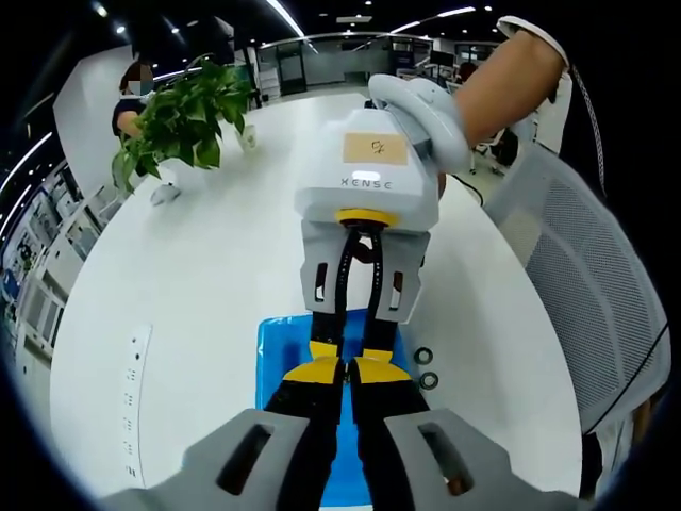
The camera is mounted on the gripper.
Point (309,276) to point (194,307), how far?
A: 22.2 centimetres B: 14.1 centimetres
A
Please tell me the depth of point (436,260) as seen from the camera.
A: 43.2 centimetres B: 12.4 centimetres C: 18.8 centimetres D: 28.5 centimetres
D
So which is further, point (193,319) or point (333,76)?
A: point (333,76) B: point (193,319)
A
Is it point (309,276) or point (194,307) that's closer to the camera?
A: point (194,307) B: point (309,276)
B
How far from the camera would you say point (498,175) is?
A: 327.3 centimetres B: 182.7 centimetres
B
Along the viewing direction, how far away is point (282,372)?
A: 30.2 centimetres B: 19.1 centimetres
B
